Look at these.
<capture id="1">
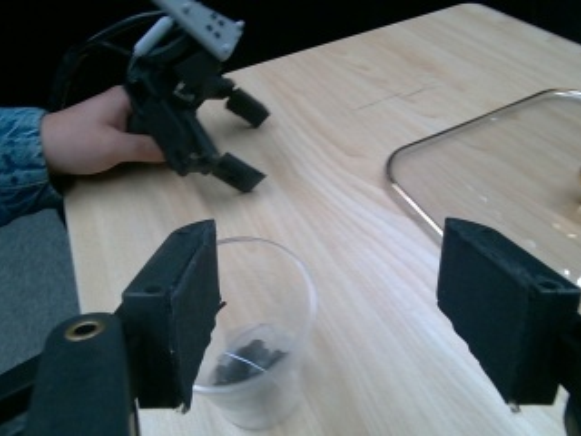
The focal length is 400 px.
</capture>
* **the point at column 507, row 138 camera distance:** 14.3 inches
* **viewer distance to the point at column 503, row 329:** 3.0 inches
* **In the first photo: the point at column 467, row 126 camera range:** 14.9 inches
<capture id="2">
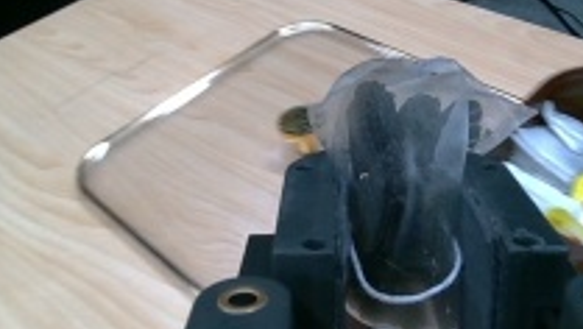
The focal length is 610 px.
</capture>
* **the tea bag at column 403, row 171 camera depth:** 3.9 inches
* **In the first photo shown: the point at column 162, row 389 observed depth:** 2.8 inches
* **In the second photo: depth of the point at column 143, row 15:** 23.4 inches
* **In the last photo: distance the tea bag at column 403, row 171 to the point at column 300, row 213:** 0.9 inches
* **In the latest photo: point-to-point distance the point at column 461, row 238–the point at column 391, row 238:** 0.5 inches
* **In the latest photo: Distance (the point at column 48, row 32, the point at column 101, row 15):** 2.0 inches
